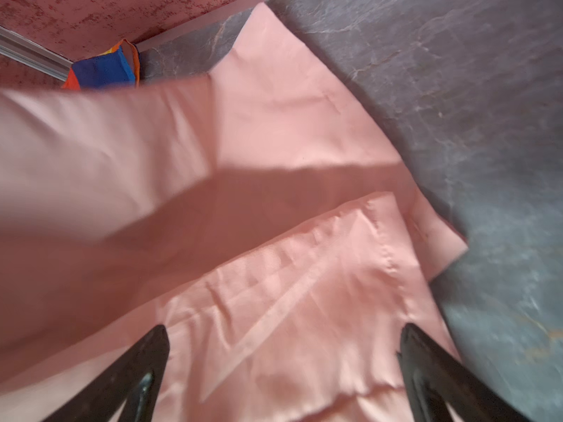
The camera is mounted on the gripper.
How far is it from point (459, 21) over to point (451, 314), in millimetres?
215 mm
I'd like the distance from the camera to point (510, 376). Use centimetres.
16.2 cm
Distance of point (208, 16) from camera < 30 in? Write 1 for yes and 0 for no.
1
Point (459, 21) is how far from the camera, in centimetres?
18.7 cm
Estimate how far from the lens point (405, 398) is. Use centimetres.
14.2 cm
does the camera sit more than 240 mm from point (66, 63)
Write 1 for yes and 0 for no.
1
